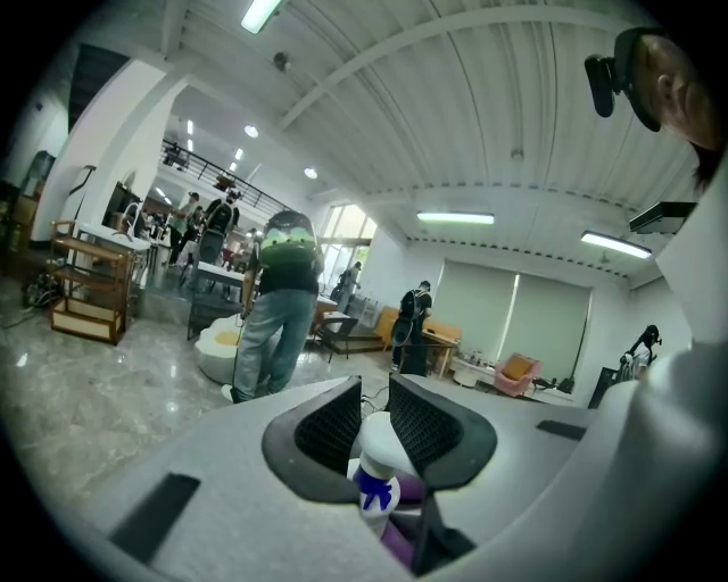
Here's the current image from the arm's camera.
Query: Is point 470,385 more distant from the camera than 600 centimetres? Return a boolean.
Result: false
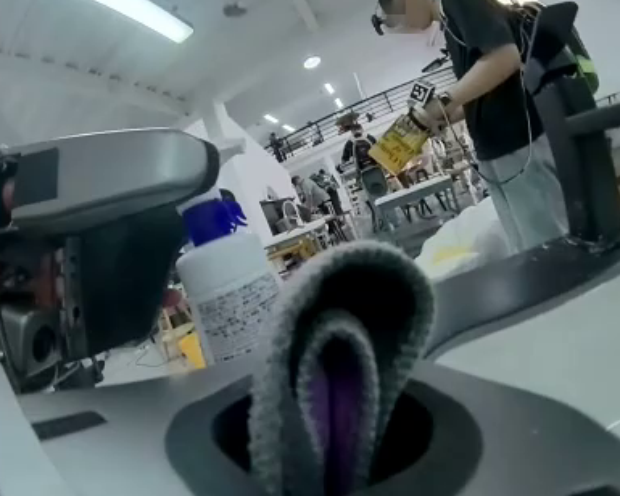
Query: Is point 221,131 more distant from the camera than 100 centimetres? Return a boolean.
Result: true
